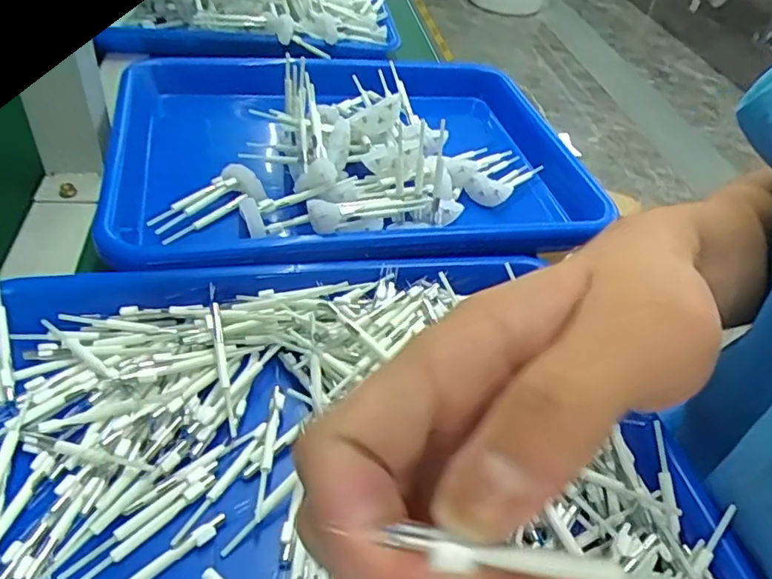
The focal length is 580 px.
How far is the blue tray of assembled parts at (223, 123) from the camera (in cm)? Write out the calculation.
Edges: (96, 205), (616, 205)
Real size ≈ 38.5 cm
Size in the image = 616 - 96 = 520 px
Depth = focal length · real size / size in the image = 580 · 38.5 / 520 = 42.9 cm
